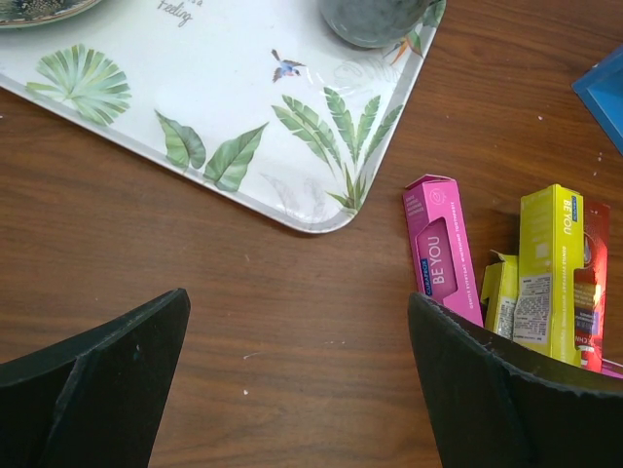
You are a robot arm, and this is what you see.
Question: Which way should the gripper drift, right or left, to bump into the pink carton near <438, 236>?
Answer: right

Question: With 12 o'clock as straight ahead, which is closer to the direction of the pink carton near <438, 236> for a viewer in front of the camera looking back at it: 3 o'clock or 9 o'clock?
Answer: 9 o'clock

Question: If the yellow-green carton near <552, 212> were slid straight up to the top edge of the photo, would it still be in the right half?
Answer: yes

